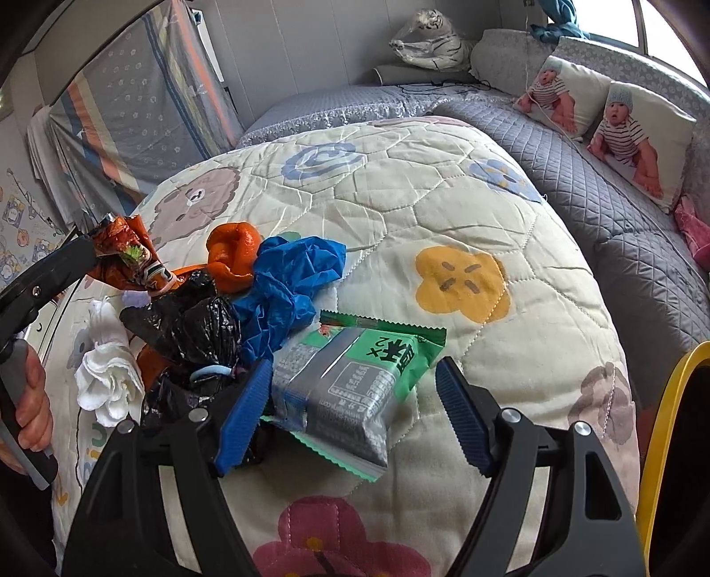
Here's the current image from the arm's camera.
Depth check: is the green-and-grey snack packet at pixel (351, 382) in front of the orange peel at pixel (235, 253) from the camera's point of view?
Yes.
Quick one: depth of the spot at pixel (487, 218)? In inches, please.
The spot at pixel (487, 218) sits about 7.5 inches away.
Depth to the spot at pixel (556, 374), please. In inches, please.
4.2 inches or so.
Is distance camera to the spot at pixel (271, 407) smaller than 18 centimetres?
Yes.
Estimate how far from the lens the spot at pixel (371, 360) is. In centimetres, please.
Depth: 11.5 centimetres.
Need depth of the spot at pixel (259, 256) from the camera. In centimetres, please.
Looks like 17.2 centimetres.
